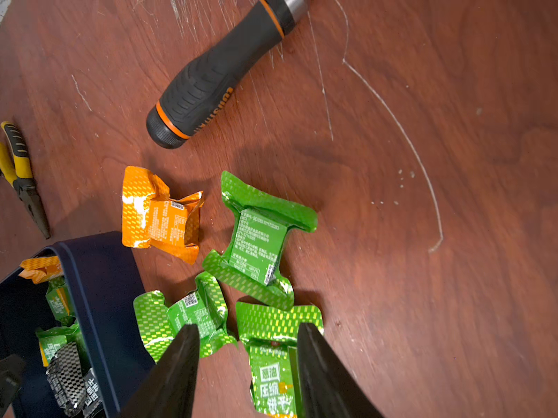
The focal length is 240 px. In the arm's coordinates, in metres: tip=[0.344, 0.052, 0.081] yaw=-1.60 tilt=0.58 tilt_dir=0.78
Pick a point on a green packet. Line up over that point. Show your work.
Green packet: pixel (270, 376)
Spot straight below the gripper: (299, 279)
Gap right in the image ~ -0.012 m
Gap up in the image ~ -0.057 m
Image right, in the arm's axes = (cos(yaw), sin(yaw)) = (cos(-1.60), sin(-1.60)) = (-0.029, -1.000)
Image up, in the arm's axes = (-sin(yaw), cos(yaw)) = (1.000, -0.029)
Move = gap right * image right + gap up * image up = -0.012 * (-0.029, -1.000) + (-0.057) * (1.000, -0.029) = (-0.057, 0.014) m
Goal = tip + move = (0.344, 0.052) + (-0.057, 0.014) = (0.287, 0.066) m
Distance to move = sqrt((-0.057)**2 + 0.014**2) = 0.059 m
Lined up to begin with (within 0.02 m)? 0.059 >= 0.02, so no
